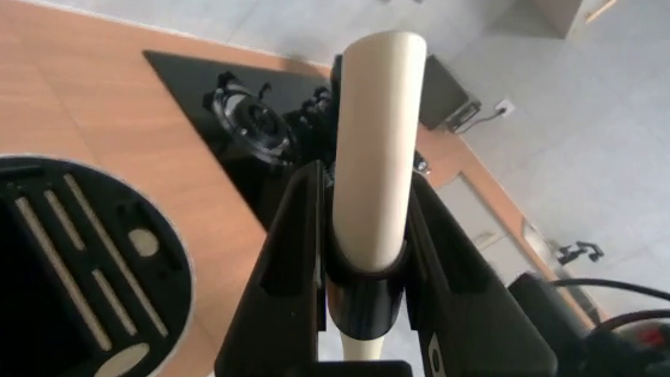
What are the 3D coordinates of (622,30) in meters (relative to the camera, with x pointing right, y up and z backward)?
(1.325, 0.729, -1.782)

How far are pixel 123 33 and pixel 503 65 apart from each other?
74.13 inches

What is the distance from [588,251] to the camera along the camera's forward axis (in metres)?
1.792

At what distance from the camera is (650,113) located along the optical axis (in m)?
1.774

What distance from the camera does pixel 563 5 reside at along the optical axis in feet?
5.231

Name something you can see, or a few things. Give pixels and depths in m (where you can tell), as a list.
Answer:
- handle (375,155)
- black slotted insert (55,288): 0.178 m

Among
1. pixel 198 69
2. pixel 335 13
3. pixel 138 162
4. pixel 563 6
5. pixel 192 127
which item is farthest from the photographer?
pixel 563 6

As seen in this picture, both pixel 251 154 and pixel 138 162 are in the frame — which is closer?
pixel 138 162

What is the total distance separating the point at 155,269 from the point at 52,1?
59.3 centimetres

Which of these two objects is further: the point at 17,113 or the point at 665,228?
the point at 665,228

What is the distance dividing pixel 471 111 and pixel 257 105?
144.2 centimetres

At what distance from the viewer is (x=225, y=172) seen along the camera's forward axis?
2.084 feet

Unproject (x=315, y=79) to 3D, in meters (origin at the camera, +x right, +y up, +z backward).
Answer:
(-0.063, 0.340, -1.216)

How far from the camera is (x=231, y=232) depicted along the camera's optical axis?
56.4 cm

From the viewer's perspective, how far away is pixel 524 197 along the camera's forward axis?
184.6cm

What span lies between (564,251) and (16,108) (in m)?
2.010

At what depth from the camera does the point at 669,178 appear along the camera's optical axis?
1.754 m

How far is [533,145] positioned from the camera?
1997 mm
